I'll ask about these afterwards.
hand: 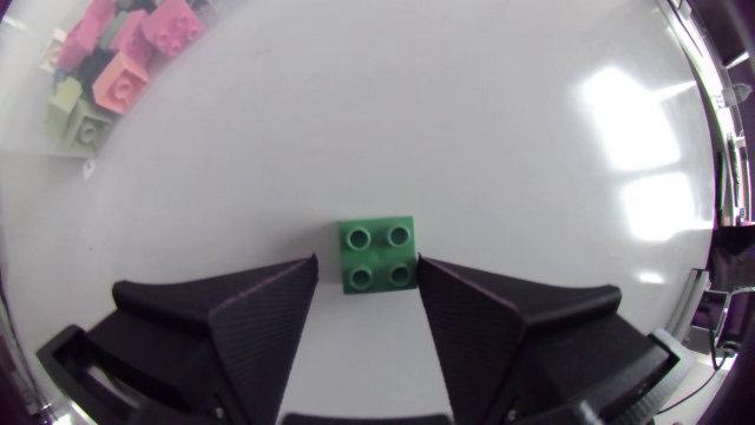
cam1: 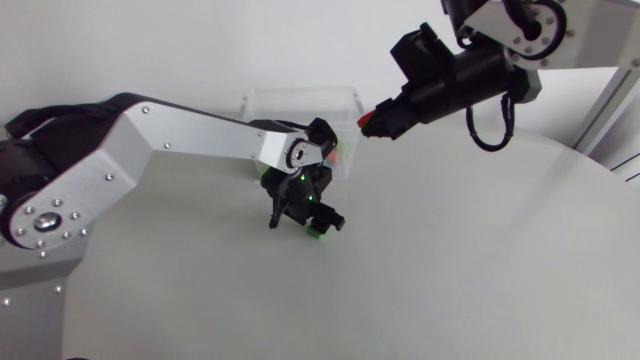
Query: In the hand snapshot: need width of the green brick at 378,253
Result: about 2.9 cm
